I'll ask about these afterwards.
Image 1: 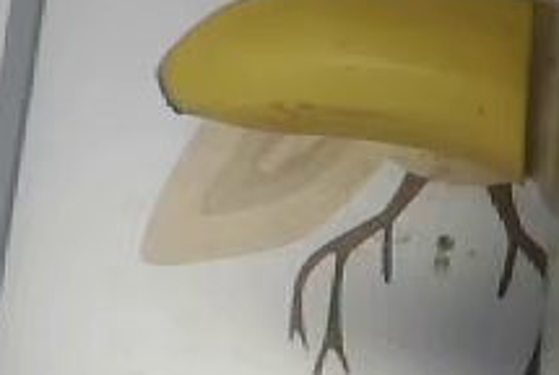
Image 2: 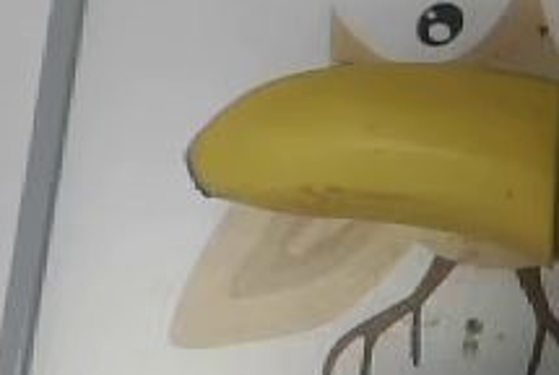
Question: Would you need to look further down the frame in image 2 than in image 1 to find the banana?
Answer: yes

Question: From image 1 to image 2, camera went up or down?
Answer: up

